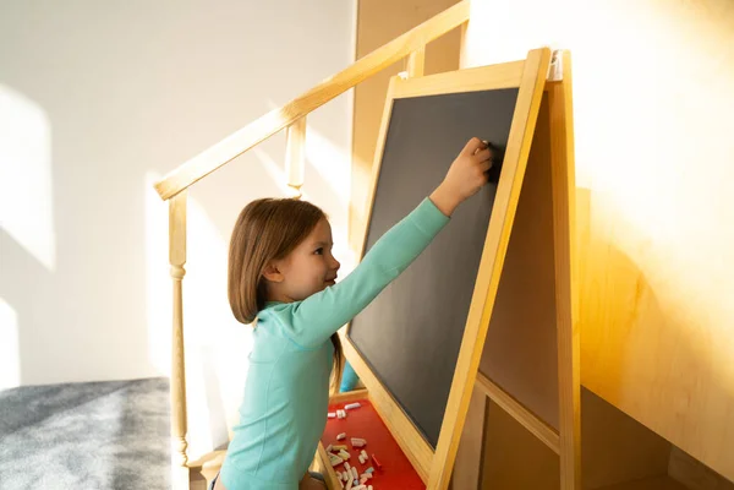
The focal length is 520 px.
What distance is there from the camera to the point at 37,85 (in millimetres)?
2258

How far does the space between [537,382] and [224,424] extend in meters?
1.67

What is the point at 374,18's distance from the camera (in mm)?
2434

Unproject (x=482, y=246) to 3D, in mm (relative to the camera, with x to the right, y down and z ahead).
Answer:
(204, 3, 917)

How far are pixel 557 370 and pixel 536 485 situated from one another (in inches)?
30.6

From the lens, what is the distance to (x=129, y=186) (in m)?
2.44

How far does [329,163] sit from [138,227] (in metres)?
0.97

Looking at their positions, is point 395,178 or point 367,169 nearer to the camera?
point 395,178

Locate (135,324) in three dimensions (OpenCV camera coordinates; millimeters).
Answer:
(-1147, 390, 2574)

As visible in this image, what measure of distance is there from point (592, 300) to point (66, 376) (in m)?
2.47

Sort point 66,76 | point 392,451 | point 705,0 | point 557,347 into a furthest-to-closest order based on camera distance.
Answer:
point 66,76 > point 392,451 > point 557,347 > point 705,0

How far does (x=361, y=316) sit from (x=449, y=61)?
1.66 meters

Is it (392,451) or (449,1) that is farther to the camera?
(449,1)

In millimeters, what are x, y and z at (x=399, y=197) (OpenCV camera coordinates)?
(80, -116, 1283)

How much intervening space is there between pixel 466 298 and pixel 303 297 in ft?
1.25

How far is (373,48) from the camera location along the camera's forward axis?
2.46m

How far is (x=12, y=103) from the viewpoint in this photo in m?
2.25

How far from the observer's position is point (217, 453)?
2.09 metres

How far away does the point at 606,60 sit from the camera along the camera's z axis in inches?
41.0

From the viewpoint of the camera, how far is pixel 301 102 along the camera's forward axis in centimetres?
145

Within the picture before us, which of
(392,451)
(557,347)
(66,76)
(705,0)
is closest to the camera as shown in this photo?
(705,0)

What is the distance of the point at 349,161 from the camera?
8.71 feet

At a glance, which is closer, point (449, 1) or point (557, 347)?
point (557, 347)
